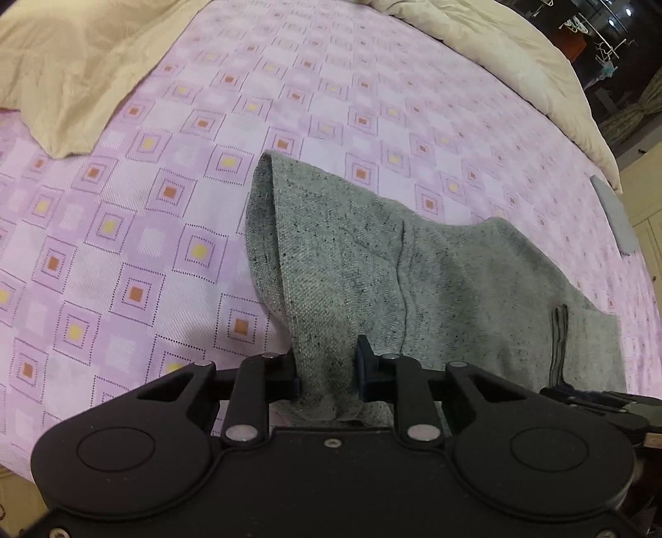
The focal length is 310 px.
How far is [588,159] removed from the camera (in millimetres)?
718

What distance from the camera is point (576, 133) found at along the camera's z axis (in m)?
0.697

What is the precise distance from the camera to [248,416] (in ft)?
0.221

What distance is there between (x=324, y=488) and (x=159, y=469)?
32 millimetres

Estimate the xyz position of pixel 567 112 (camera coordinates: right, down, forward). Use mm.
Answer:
(747, -532, 674)

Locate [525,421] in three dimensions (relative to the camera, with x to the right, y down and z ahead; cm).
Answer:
(4.6, 3.5, 5.8)

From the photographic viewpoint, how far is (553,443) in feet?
0.159

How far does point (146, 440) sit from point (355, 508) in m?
0.046

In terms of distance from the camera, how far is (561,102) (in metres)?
0.672

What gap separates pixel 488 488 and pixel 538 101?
1014 mm

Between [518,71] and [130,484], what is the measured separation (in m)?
1.029

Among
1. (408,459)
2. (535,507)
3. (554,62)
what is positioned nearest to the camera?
(535,507)

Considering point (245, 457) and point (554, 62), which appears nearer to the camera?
point (245, 457)

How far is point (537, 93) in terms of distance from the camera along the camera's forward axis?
2.114 feet

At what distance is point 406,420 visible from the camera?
6.6 cm

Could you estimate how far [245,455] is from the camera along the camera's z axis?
55 millimetres

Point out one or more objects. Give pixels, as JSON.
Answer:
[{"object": "beige duvet", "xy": [70, 66]}, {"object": "pink patterned bed sheet", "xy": [123, 248]}, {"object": "grey speckled pants", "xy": [372, 265]}]

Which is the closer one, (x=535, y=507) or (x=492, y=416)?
(x=535, y=507)
